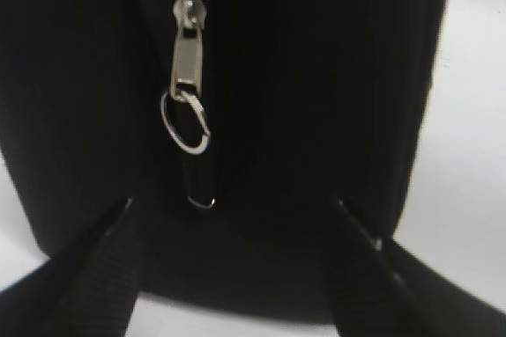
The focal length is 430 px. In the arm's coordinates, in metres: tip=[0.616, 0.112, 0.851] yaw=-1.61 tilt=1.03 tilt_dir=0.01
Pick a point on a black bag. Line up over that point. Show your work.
Black bag: pixel (312, 73)
Going straight down, the gripper lands at: (247, 308)
Error right in the picture ≈ 0.024 m
Error up in the picture ≈ 0.041 m
Picture right, in the arm's axes = (cos(yaw), sin(yaw)) = (cos(-1.61), sin(-1.61)) = (-0.039, -0.999)
Picture up, in the arm's axes = (-sin(yaw), cos(yaw)) = (0.999, -0.039)
Move = error right × picture right + error up × picture up = 0.024 × (-0.039, -0.999) + 0.041 × (0.999, -0.039) = (0.040, -0.026) m
Target = tip + move = (0.616, 0.112) + (0.040, -0.026) = (0.656, 0.086) m
Length of the move = √(0.040² + (-0.026)²) = 0.048 m
Already lined up (within 0.02 m)? 0.048 ≥ 0.02, so no
